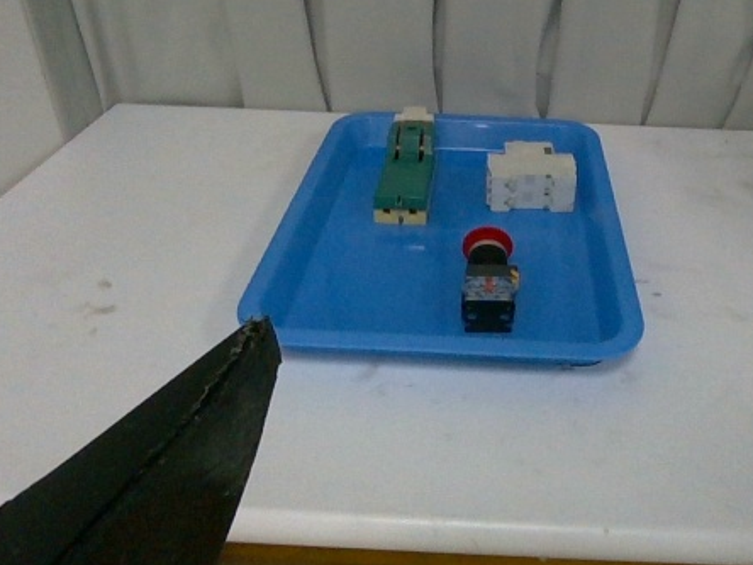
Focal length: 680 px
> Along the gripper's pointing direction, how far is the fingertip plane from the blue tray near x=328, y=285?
It's 32.0 cm.
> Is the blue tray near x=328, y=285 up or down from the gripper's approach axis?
You'd move down.
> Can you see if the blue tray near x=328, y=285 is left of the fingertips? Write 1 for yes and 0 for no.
1
